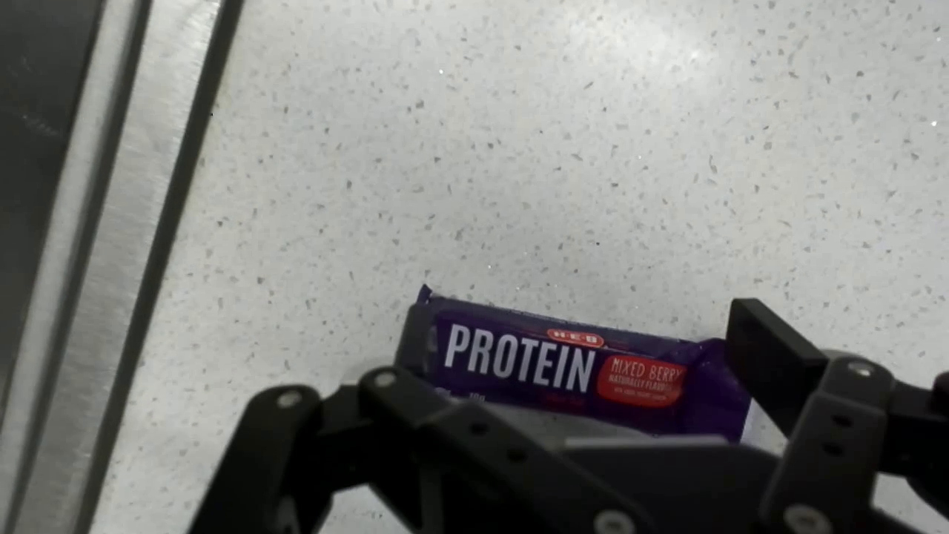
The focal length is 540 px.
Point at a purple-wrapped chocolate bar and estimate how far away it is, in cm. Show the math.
Pixel: (647, 383)
Opposite edges: (567, 412), (583, 324)
Size in the image = sqrt((583 - 567)^2 + (412 - 324)^2) = 89 px
Real size ≈ 3.5 cm
Distance = focal length * real size / size in the image = 540 * 3.5 / 89 = 21.2 cm
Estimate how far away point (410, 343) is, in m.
0.133
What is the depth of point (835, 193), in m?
0.213
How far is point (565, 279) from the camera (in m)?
0.220
